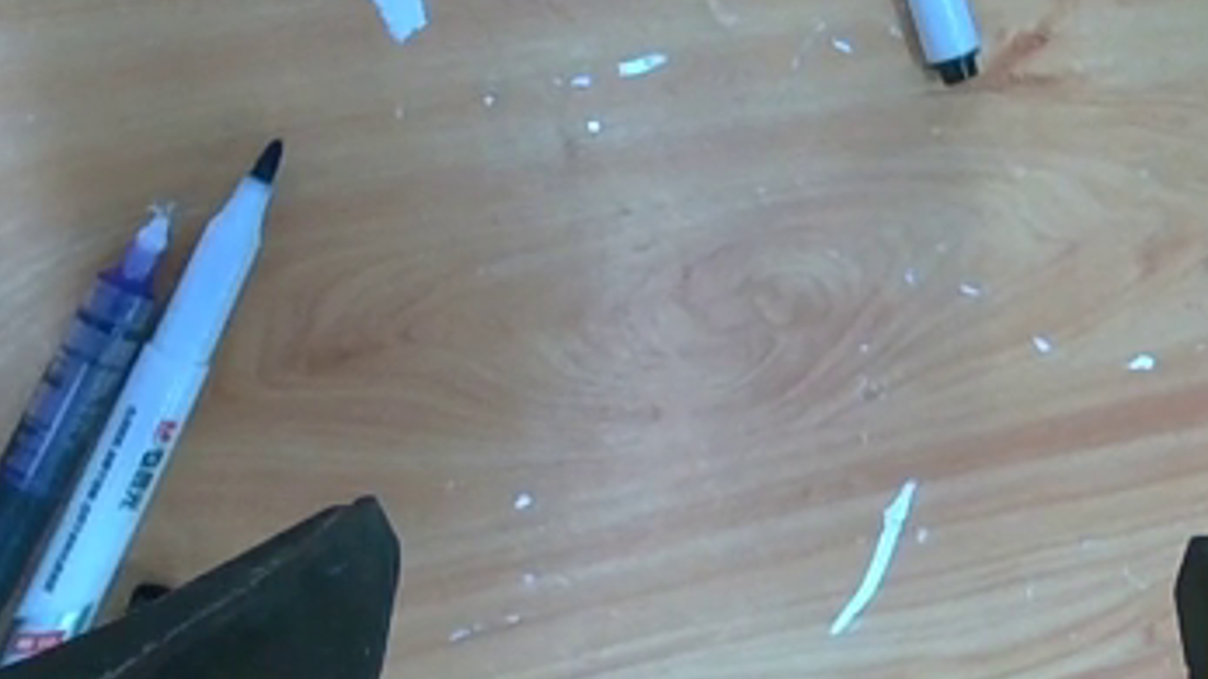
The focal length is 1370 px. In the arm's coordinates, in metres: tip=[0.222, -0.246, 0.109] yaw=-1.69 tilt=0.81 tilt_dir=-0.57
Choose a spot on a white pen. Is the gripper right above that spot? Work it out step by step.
White pen: pixel (158, 409)
Where the gripper would land: (555, 396)
Error right in the picture ≈ -0.064 m
Error up in the picture ≈ 0.003 m
Picture right, in the arm's axes = (cos(yaw), sin(yaw)) = (cos(-1.69), sin(-1.69)) = (-0.119, -0.993)
Picture up, in the arm's axes = (-sin(yaw), cos(yaw)) = (0.993, -0.119)
Move = error right * picture right + error up * picture up = -0.064 * (-0.119, -0.993) + 0.003 * (0.993, -0.119) = (0.011, 0.063) m
New position = tip + move = (0.222, -0.246) + (0.011, 0.063) = (0.233, -0.183) m
Length of the move = sqrt(0.011^2 + 0.063^2) = 0.064 m
Lined up (within 0.02 m)? 0.064 >= 0.02, so no
